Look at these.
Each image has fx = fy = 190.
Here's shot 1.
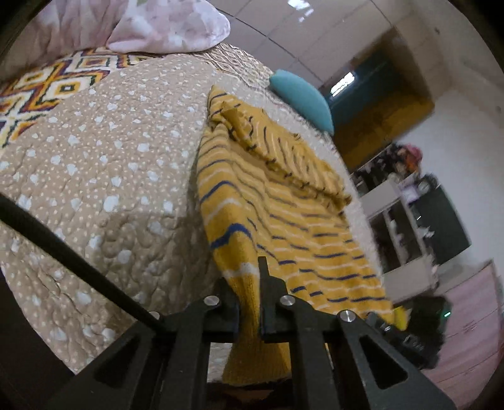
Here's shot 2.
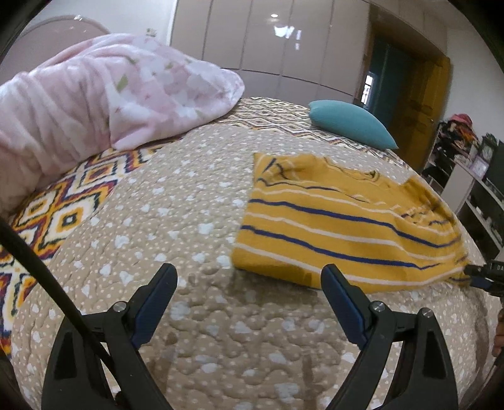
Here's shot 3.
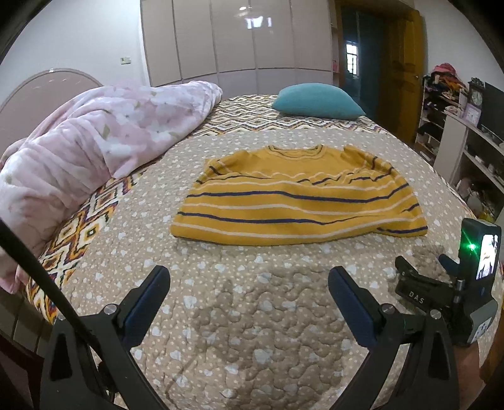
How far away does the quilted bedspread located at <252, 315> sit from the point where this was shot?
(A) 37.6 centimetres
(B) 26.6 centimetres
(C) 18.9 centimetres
(C)
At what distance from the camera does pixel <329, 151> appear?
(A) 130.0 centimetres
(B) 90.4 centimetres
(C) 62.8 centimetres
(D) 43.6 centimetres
(D)
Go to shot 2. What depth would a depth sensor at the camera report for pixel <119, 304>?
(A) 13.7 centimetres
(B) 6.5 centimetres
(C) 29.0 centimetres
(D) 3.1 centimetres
(B)
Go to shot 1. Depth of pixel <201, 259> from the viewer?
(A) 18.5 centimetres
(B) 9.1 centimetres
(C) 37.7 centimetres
(A)
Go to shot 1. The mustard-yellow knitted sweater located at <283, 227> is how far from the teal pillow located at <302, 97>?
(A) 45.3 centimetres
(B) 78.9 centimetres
(B)
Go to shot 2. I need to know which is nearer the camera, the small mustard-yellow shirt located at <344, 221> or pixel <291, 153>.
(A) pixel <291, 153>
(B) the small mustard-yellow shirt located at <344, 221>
(B)
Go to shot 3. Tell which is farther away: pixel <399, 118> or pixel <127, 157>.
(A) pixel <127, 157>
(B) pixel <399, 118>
(B)
